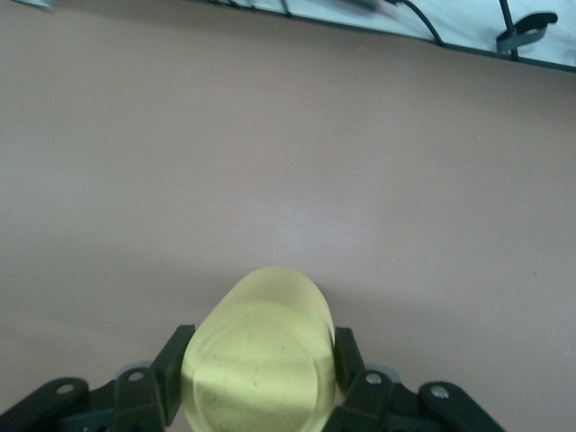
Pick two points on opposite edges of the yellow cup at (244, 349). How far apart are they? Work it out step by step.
Actual span ≈ 5.2 cm
Edge pixels: (186, 349), (332, 349)
Apparent span = 332 − 186 = 146 px
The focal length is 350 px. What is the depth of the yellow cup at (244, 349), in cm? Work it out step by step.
Distance = focal length × actual span / apparent span = 350 × 5.2 / 146 = 12.5 cm
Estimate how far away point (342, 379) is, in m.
0.12
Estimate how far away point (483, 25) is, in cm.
32.8
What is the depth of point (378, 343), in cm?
30.6
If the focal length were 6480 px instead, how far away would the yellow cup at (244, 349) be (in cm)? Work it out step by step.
Distance = focal length × actual span / apparent span = 6480 × 5.2 / 146 = 230.8 cm
